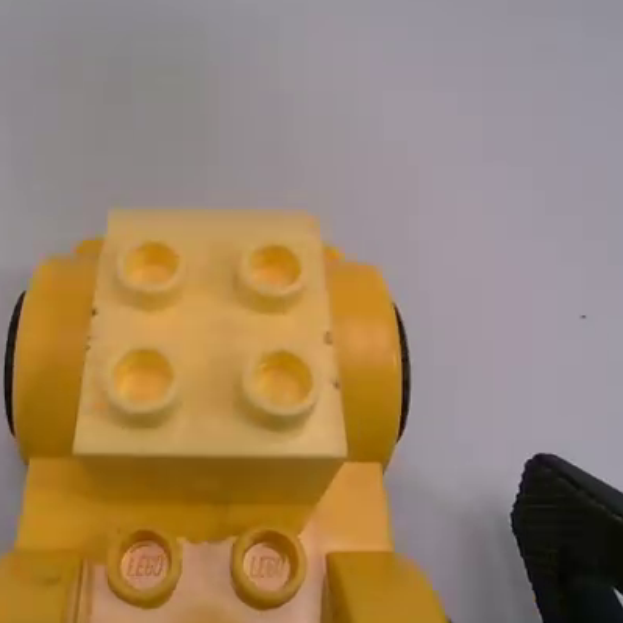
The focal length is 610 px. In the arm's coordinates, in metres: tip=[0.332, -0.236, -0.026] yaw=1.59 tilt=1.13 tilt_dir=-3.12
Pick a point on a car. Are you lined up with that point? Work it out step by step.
Car: pixel (205, 481)
Going straight down, the gripper lands at: (224, 492)
Error right in the picture ≈ -0.002 m
Error up in the picture ≈ -0.004 m
Picture right, in the arm's axes = (cos(yaw), sin(yaw)) = (cos(1.59), sin(1.59)) = (-0.019, 1.000)
Picture up, in the arm's axes = (-sin(yaw), cos(yaw)) = (-1.000, -0.019)
Move = error right * picture right + error up * picture up = -0.002 * (-0.019, 1.000) + (-0.004) * (-1.000, -0.019) = (0.004, -0.002) m
Goal = tip + move = (0.332, -0.236) + (0.004, -0.002) = (0.336, -0.238) m
Length of the move = sqrt(0.004^2 + (-0.002)^2) = 0.004 m
Lined up (within 0.02 m)? 0.004 < 0.02, so yes
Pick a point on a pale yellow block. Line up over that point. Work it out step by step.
Pale yellow block: pixel (211, 336)
Going straight down, the gripper lands at: (224, 492)
Error right in the picture ≈ -0.001 m
Error up in the picture ≈ 0.012 m
Picture right, in the arm's axes = (cos(yaw), sin(yaw)) = (cos(1.59), sin(1.59)) = (-0.019, 1.000)
Picture up, in the arm's axes = (-sin(yaw), cos(yaw)) = (-1.000, -0.019)
Move = error right * picture right + error up * picture up = -0.001 * (-0.019, 1.000) + 0.012 * (-1.000, -0.019) = (-0.012, -0.001) m
Goal = tip + move = (0.332, -0.236) + (-0.012, -0.001) = (0.320, -0.237) m
Length of the move = sqrt((-0.012)^2 + (-0.001)^2) = 0.012 m
Lined up already (within 0.02 m)? 0.012 < 0.02, so yes
